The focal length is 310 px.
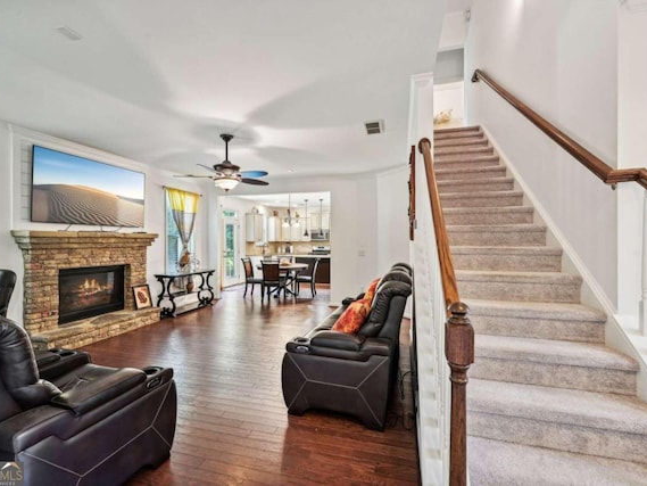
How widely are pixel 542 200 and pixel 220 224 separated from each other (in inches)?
277

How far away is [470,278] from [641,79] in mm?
1423

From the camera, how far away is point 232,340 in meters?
4.26

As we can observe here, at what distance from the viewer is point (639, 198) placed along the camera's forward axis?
1.70 meters

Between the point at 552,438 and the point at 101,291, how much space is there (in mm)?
5811

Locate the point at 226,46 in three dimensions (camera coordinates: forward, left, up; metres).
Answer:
(2.19, 0.69, 1.40)

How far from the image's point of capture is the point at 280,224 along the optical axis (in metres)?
11.2

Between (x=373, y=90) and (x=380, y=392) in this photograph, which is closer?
(x=380, y=392)

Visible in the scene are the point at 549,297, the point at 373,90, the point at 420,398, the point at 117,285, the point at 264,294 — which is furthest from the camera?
the point at 264,294

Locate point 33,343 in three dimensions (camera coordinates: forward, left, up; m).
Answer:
(3.70, 3.54, -1.22)

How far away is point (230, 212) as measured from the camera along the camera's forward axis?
9306 millimetres

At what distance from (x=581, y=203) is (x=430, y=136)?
122 centimetres

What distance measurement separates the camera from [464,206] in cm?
308

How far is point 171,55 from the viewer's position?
2.28 m

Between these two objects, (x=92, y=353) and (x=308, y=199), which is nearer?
(x=92, y=353)

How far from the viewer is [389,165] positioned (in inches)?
233

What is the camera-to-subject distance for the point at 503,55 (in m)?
3.64

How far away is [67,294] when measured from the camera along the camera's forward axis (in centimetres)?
440

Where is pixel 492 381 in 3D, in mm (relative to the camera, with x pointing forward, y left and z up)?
(1760, -939, -772)

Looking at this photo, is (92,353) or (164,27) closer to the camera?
(164,27)

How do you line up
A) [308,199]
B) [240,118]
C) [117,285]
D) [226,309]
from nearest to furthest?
1. [240,118]
2. [117,285]
3. [226,309]
4. [308,199]

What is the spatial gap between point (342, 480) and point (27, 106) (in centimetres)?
444

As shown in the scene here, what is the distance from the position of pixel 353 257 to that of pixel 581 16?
4.96 m
